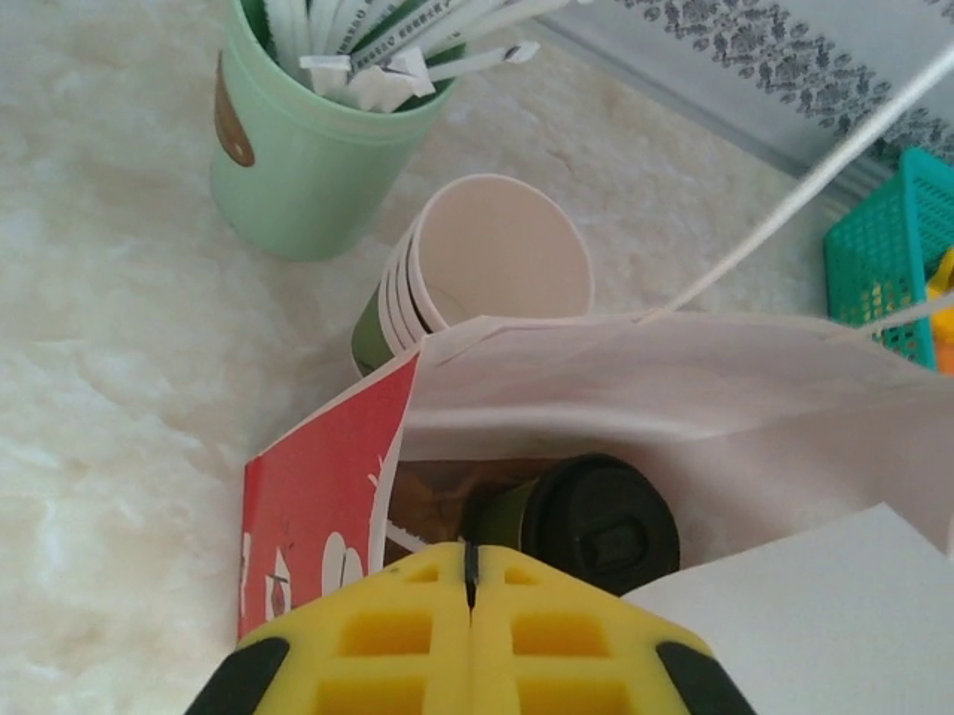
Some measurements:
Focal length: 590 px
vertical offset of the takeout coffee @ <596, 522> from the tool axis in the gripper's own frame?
down: 11.5 cm
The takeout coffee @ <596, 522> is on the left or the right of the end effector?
right
